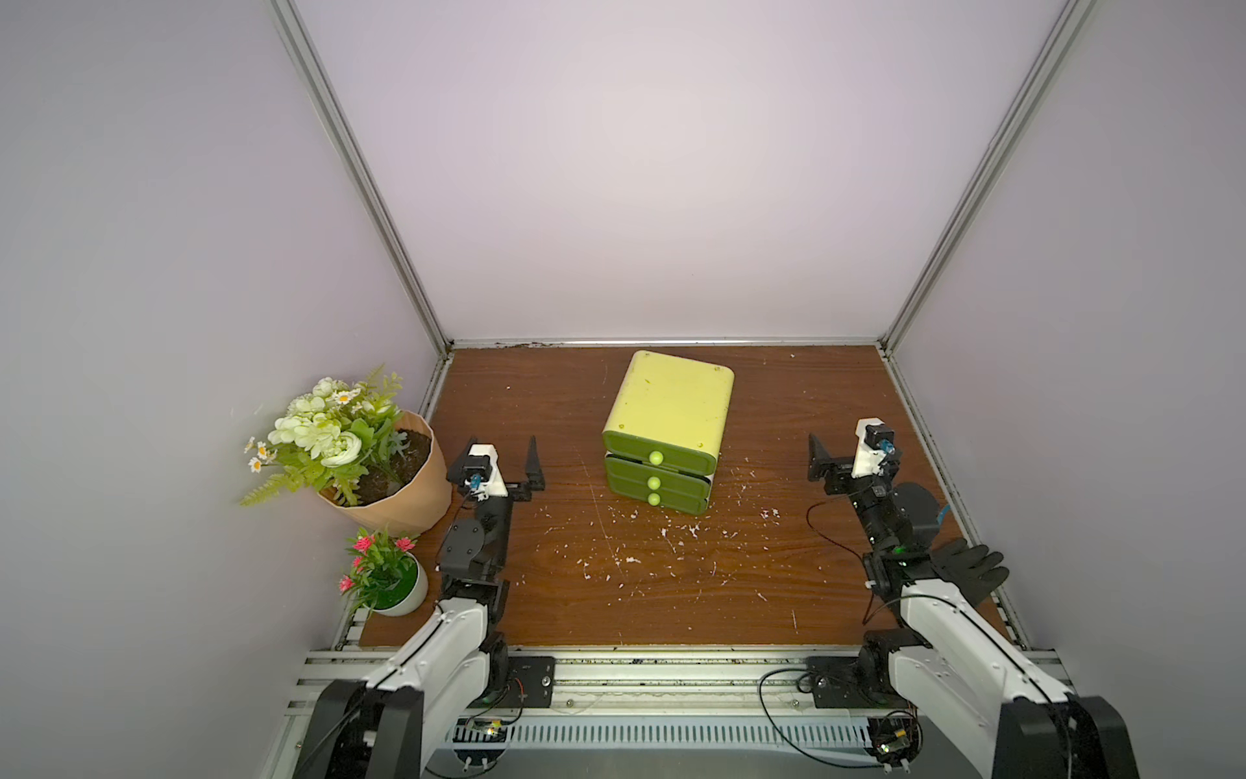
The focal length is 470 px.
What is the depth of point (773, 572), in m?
0.863
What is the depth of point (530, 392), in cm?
114.3
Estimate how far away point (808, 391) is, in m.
1.138
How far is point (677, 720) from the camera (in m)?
0.723
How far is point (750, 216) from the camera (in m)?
0.970
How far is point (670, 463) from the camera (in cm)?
79.0
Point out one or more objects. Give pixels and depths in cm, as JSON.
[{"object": "white flower bouquet", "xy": [344, 435], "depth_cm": 69.0}, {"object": "small pink flower pot", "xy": [388, 575], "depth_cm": 78.4}, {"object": "tan paper flower pot", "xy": [405, 494], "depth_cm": 77.7}]
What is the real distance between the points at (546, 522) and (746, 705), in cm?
46.8
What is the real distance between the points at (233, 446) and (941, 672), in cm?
96.9
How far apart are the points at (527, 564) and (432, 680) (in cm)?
38.0
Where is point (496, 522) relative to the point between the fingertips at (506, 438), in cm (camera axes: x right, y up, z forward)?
0.9, -11.5, -8.6
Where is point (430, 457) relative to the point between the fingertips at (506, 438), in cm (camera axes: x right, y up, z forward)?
-14.2, -3.8, 3.8
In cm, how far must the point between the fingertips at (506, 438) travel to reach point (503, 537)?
16.1
